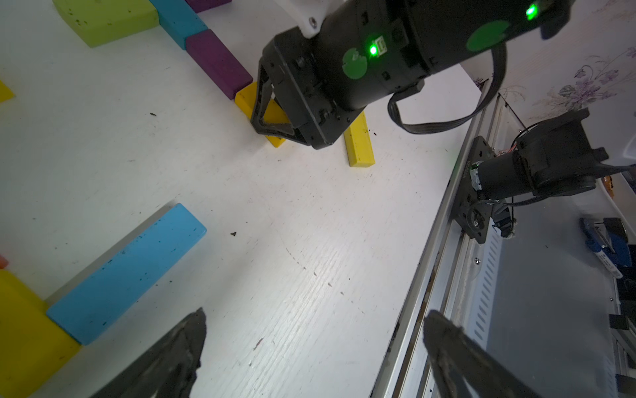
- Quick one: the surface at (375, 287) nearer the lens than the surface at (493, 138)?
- yes
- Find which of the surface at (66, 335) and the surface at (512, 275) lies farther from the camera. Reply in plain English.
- Between the surface at (66, 335) and the surface at (512, 275), the one lying at greater depth is the surface at (512, 275).
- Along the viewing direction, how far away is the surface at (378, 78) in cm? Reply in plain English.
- The surface at (378, 78) has a depth from the camera of 13.2 centimetres.
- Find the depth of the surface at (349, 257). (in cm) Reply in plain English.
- The depth of the surface at (349, 257) is 23.7 centimetres.
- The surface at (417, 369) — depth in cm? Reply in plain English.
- The camera is separated from the surface at (417, 369) by 23.8 centimetres.
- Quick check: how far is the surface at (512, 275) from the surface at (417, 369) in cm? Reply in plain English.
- The distance from the surface at (512, 275) to the surface at (417, 369) is 25.3 centimetres.
